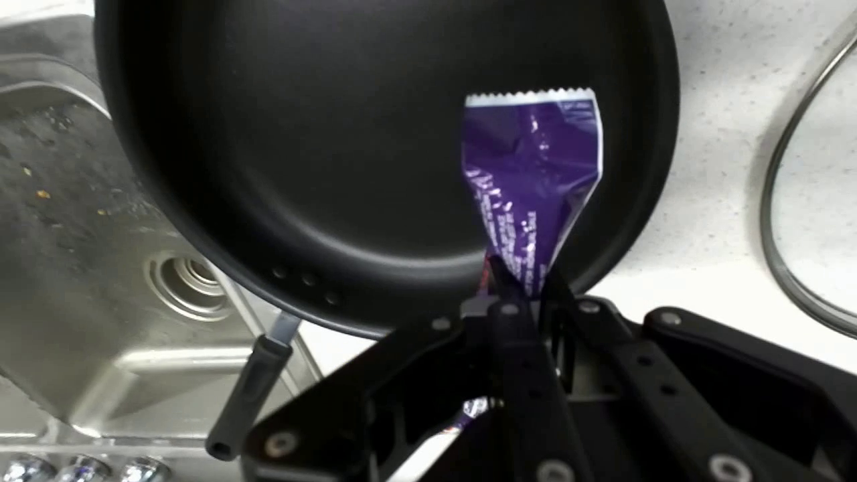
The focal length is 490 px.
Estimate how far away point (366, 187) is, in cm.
32.2
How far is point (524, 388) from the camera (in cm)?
9.2
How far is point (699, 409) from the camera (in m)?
0.09
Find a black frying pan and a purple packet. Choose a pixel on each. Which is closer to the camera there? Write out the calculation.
Black frying pan: at (348, 133), depth ~ 30.2 cm
Purple packet: at (531, 154), depth ~ 14.8 cm
Compare the depths: 14.8 < 30.2
Closer to the camera: purple packet
